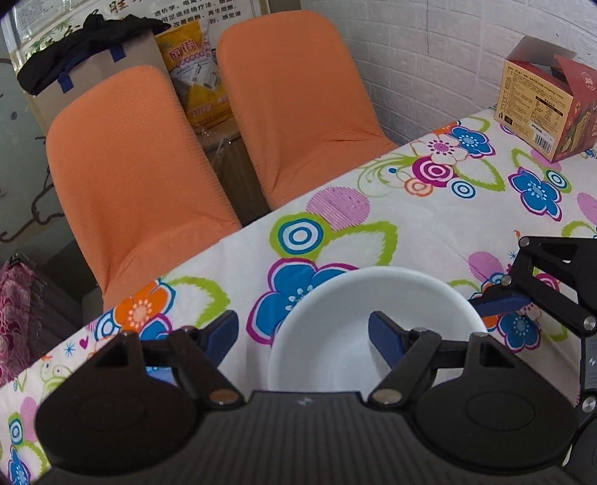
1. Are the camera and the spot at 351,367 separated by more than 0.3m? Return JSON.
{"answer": false}
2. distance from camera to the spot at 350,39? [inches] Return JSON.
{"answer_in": 29.2}
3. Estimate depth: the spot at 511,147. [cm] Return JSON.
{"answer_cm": 28.9}
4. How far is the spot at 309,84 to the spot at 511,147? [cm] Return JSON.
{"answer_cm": 49.9}
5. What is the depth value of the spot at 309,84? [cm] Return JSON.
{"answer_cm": 60.7}
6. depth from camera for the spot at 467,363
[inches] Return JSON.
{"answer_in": 2.7}
